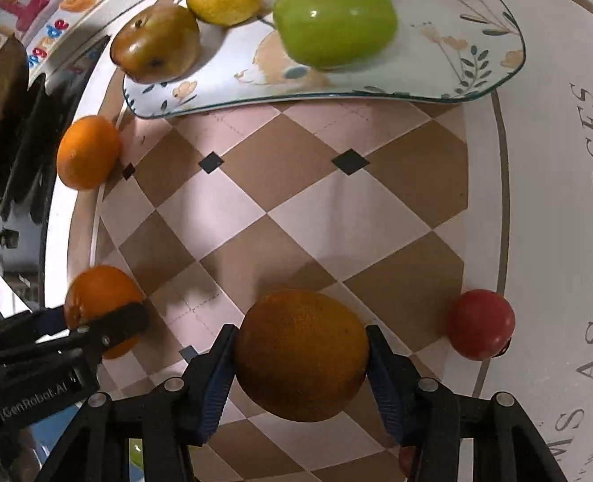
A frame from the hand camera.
From this vantage point, how far off is the floral plate at 457,55 (centimetres)? Answer in a sentence. Answer "not visible" if you can't see it. The range from the camera to the floral plate at 457,55 is 11.2 cm.
brown pear visible? (Y/N) Y
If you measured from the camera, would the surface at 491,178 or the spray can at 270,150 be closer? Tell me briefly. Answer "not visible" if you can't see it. not visible
